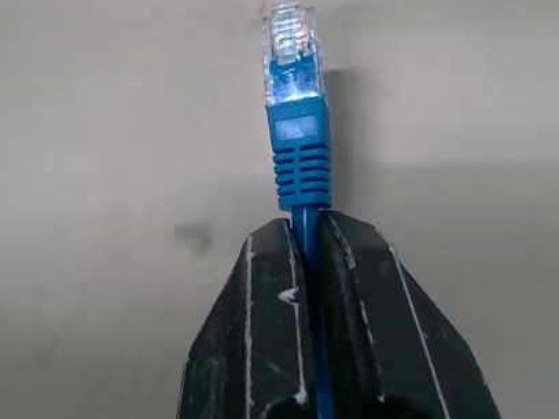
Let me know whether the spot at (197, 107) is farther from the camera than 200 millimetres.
nope
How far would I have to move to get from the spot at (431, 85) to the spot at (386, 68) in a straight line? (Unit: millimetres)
About 10 millimetres, straight-line.
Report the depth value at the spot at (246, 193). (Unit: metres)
About 0.111 metres.
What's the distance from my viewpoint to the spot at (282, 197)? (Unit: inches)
Somewhere near 3.8 inches.
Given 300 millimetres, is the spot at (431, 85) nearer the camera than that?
yep
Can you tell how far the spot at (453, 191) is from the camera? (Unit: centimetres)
10.9 centimetres from the camera.
